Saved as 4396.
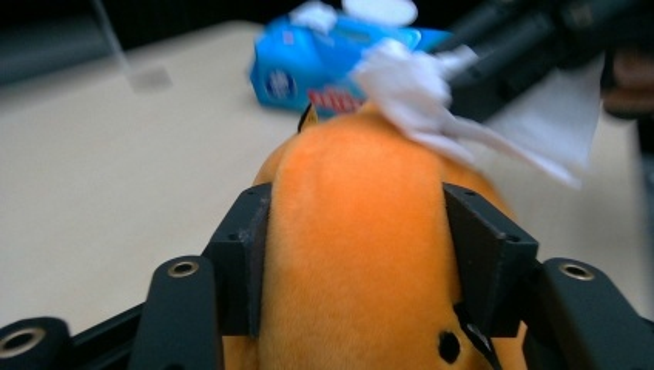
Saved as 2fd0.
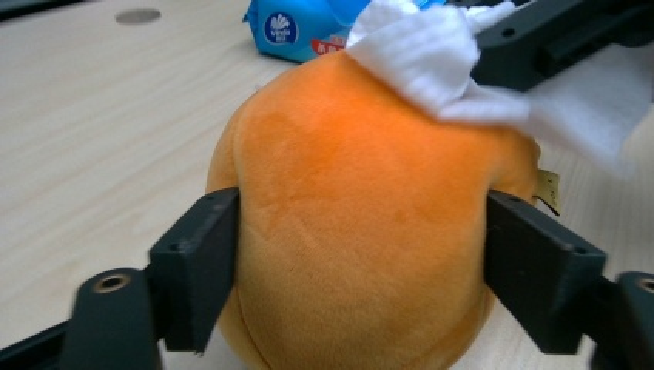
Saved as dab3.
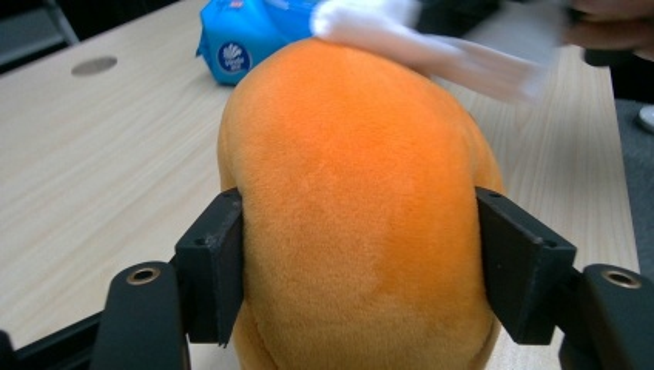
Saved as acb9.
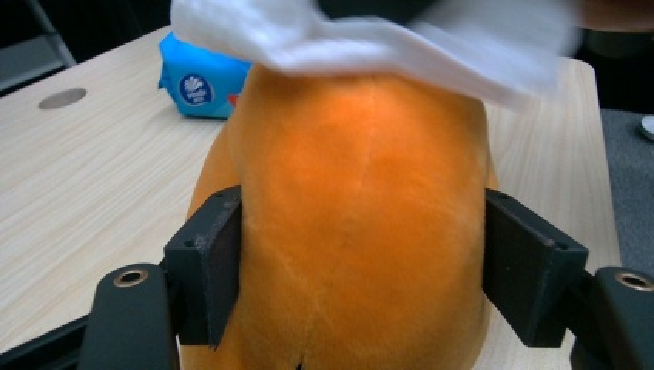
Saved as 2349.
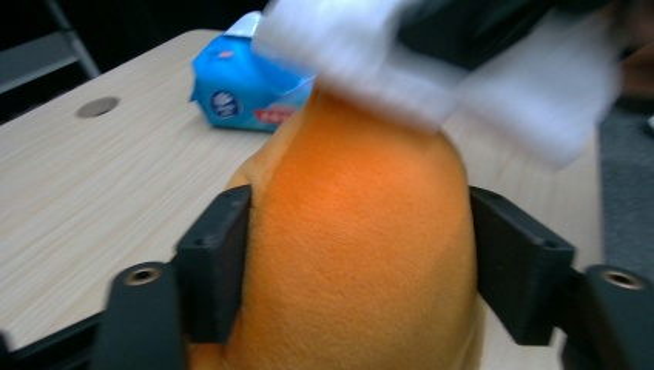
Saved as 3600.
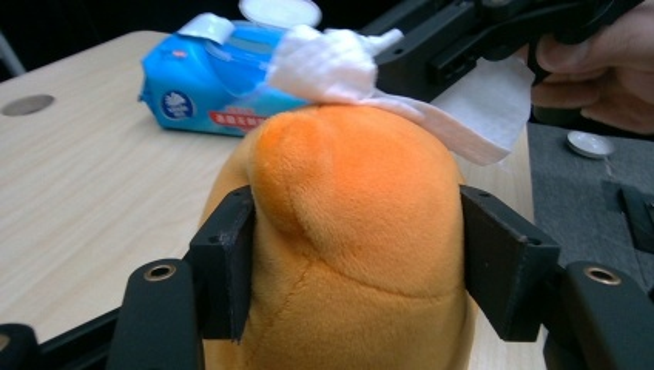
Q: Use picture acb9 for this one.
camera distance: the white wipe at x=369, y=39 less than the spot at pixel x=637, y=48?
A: yes
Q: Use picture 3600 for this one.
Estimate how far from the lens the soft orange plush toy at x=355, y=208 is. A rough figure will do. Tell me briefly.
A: Approximately 8cm.
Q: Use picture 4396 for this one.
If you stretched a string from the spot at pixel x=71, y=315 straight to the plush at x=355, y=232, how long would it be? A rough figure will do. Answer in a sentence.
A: It comes to 19cm.
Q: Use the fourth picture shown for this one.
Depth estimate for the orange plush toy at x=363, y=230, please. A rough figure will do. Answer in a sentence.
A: The depth is 7cm.
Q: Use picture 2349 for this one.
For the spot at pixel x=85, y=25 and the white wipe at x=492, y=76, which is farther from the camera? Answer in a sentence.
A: The more distant is the spot at pixel x=85, y=25.
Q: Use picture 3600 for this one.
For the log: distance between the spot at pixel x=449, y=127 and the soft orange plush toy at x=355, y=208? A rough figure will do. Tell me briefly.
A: ~6cm
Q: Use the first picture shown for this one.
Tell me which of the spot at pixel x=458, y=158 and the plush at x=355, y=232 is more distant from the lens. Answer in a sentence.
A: I think the spot at pixel x=458, y=158.
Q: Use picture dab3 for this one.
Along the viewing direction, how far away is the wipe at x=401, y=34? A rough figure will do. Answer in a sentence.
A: It's about 11cm away.
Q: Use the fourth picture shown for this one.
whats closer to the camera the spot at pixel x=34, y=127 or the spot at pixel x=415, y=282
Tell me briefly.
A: Going with the spot at pixel x=415, y=282.
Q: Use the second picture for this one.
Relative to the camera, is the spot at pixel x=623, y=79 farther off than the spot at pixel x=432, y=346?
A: yes
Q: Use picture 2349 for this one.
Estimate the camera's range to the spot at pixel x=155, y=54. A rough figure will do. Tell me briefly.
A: 52cm or so.
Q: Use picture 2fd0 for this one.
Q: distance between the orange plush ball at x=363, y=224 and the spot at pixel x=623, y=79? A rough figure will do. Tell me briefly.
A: Somewhere around 9cm.
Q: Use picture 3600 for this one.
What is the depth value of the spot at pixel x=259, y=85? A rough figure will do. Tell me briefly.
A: 29cm.
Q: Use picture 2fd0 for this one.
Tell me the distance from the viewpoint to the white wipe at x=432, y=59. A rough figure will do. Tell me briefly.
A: 9cm.
